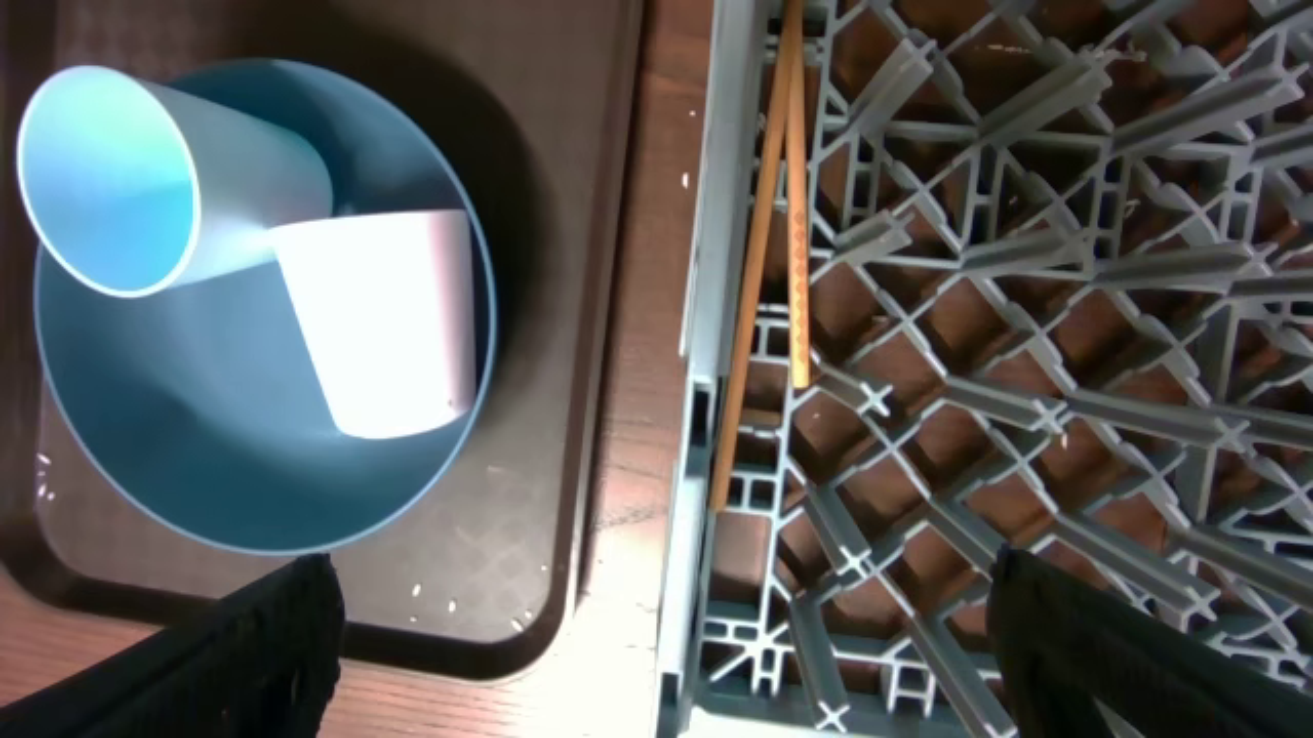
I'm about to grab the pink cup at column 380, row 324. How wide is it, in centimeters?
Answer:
6.5 centimetres
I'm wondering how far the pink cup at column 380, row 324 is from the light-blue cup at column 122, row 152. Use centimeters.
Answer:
12.3 centimetres
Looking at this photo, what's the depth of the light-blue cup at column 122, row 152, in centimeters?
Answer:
25.3 centimetres
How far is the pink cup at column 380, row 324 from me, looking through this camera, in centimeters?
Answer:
24.5 centimetres
